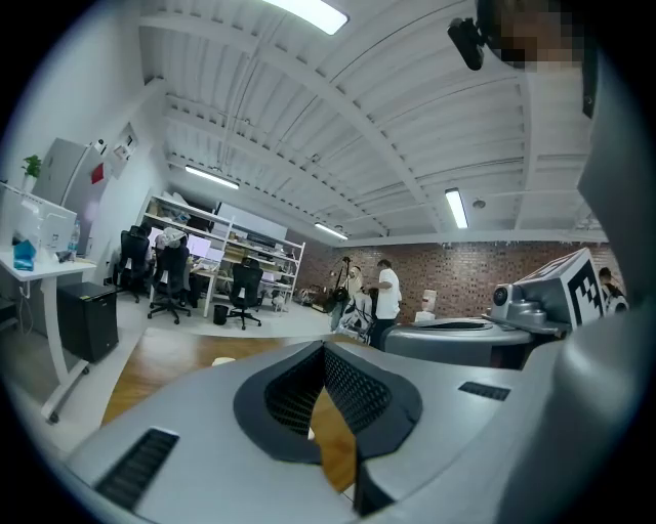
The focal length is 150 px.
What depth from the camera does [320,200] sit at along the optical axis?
348.0 cm

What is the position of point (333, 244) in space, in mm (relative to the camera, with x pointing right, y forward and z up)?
(263, 5372, 552)

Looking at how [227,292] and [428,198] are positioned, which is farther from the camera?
[227,292]

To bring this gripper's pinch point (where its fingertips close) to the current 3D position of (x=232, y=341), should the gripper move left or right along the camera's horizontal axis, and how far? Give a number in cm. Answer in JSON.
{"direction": "left", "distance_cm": 36.4}

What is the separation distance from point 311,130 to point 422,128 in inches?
54.27

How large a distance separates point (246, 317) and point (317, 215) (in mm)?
3179

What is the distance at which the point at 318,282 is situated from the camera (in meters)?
5.685

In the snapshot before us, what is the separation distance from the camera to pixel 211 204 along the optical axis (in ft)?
12.735

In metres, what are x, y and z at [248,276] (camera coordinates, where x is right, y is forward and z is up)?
(-1.185, 2.219, -0.262)

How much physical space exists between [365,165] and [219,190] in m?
3.402

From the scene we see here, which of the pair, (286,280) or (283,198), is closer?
(283,198)

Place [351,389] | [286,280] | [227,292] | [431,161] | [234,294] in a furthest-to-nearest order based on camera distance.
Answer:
[286,280], [227,292], [234,294], [431,161], [351,389]

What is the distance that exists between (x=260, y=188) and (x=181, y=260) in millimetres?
2610

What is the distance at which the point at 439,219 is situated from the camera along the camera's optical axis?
2911mm

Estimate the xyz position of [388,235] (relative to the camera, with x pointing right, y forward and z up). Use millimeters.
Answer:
(1771, 4157, 677)

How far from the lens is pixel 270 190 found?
345.6cm

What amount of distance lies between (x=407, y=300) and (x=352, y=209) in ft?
7.958

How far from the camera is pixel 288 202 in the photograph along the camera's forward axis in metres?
3.878

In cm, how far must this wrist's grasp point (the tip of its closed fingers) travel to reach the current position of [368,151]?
241.3

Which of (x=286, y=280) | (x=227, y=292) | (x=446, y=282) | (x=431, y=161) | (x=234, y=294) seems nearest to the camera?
(x=431, y=161)

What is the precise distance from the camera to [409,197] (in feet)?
8.446

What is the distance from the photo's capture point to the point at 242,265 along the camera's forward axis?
7.188 feet

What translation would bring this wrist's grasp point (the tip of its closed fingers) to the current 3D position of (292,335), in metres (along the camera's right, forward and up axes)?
(-0.584, 2.374, -1.251)

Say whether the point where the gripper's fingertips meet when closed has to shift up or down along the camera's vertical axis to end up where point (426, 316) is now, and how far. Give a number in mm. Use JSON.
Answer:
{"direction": "down", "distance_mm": 999}

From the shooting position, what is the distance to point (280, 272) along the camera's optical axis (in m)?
3.615

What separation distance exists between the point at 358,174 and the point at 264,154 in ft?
5.156

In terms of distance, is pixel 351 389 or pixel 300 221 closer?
pixel 351 389
